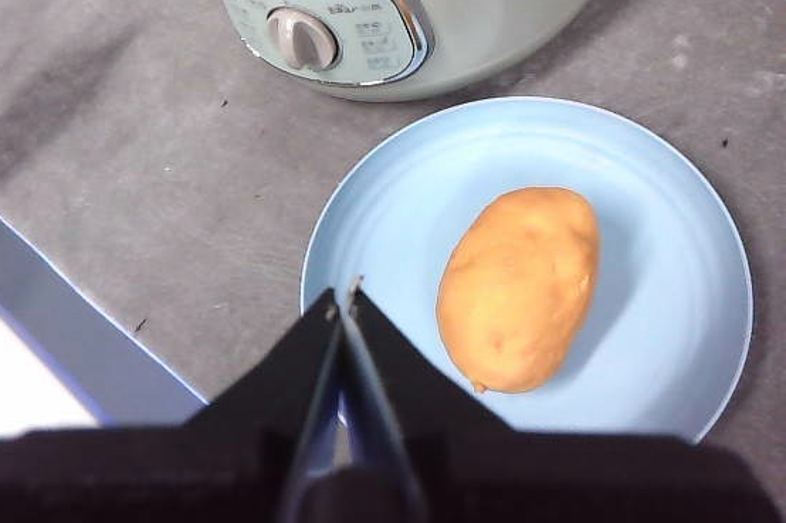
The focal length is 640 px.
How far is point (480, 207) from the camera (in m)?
0.341
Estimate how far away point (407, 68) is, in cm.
33.1
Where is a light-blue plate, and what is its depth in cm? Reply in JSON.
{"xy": [654, 360], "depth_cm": 28.1}
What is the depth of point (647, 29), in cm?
36.8
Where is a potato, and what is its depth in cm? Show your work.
Position in the image: (519, 278)
Opposite edges: (491, 387), (541, 187)
Size in pixels = √((541 − 491)² + (387 − 187)²) = 206 px
Actual size ≈ 8.8 cm
Depth = focal length × actual size ÷ size in pixels = 640 × 8.8 ÷ 206 = 27.3 cm
